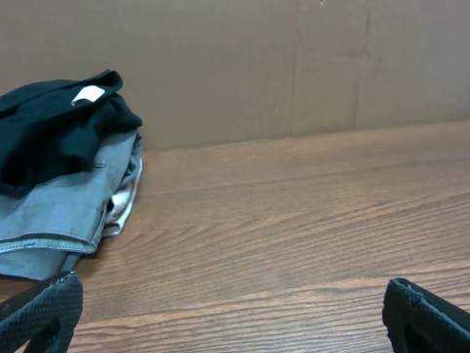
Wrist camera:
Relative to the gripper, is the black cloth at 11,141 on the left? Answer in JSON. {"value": true}
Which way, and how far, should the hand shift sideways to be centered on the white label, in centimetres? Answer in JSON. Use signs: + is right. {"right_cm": -16.5}
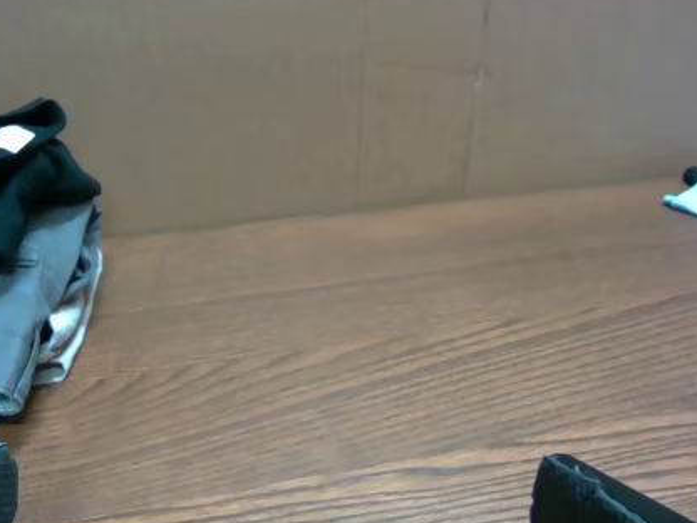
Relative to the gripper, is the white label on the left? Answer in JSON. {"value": true}
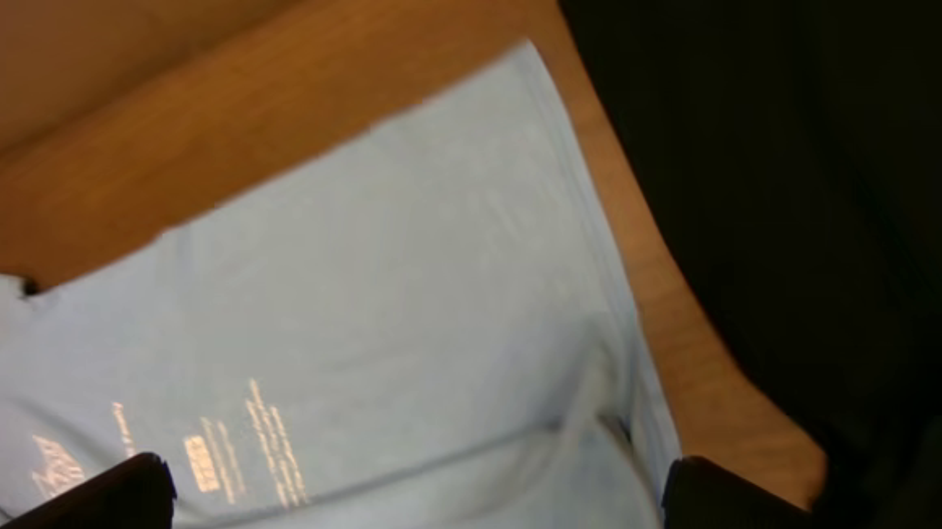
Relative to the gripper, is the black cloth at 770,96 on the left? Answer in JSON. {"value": false}
